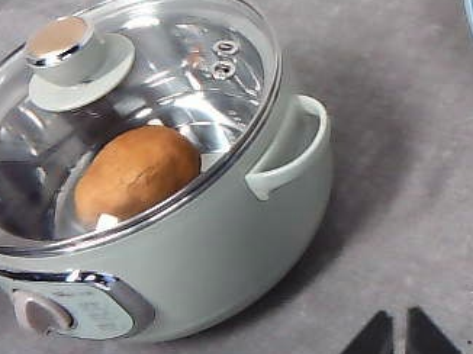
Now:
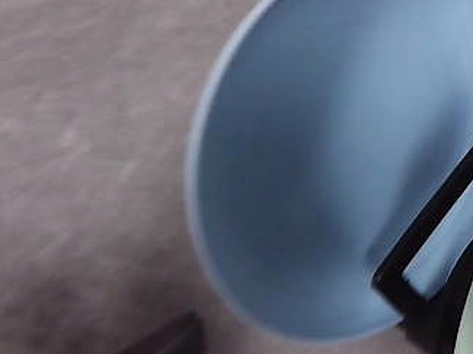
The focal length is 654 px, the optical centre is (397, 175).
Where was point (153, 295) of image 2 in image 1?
[352, 81]
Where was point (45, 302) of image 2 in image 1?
hidden
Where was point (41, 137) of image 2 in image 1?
out of view
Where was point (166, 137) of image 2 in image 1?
out of view
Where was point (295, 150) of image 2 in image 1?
out of view
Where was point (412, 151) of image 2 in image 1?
out of view
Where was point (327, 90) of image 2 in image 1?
out of view
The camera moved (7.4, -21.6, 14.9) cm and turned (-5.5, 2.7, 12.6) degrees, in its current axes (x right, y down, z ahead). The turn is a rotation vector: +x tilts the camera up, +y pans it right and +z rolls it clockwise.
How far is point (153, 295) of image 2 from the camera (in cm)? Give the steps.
Same point in image 1: (352, 81)
Lens distortion: small
Without the rotation = (352, 81) rotated by (5.5, -2.7, -12.6) degrees = (293, 32)
Parallax in y = 32 - 295 = -263 px
Pixels from centre = 32 - 175 = -143 px
Depth = (focal length * move down - pixels from centre * move ahead) / parallax = (654 * (-21.6) - (-143) * 14.9) / (-263) = (-14126.4 - (-2130.7)) / (-263) = -11995.7 / (-263) = 45.6 cm
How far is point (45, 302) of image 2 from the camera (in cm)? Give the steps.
Same point in image 1: hidden, so can't triangulate
Depth ≈ 48.0 cm
